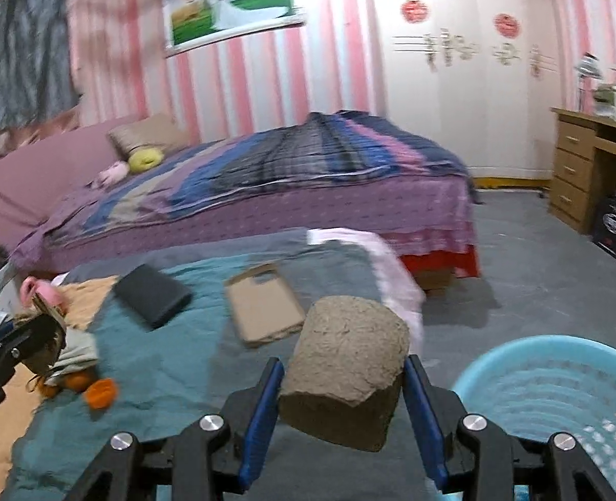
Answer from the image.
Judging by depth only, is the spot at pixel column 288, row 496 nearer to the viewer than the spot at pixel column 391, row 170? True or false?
True

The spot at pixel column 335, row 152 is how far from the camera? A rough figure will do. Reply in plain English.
The estimated depth of the spot at pixel column 335, row 152 from the camera is 1.04 metres.

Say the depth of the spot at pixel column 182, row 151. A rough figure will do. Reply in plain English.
By my estimate, the spot at pixel column 182, row 151 is 2.36 metres from the camera.

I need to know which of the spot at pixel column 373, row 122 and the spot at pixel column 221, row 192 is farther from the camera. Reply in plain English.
Between the spot at pixel column 373, row 122 and the spot at pixel column 221, row 192, the object deeper in the scene is the spot at pixel column 373, row 122.

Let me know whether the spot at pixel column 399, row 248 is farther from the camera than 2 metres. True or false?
False

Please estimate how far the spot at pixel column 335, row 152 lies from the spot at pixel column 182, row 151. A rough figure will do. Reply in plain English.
The Euclidean distance from the spot at pixel column 335, row 152 to the spot at pixel column 182, row 151 measures 1.81 metres.

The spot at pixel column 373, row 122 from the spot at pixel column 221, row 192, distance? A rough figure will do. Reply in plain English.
The estimated distance from the spot at pixel column 221, row 192 to the spot at pixel column 373, row 122 is 1.38 metres.

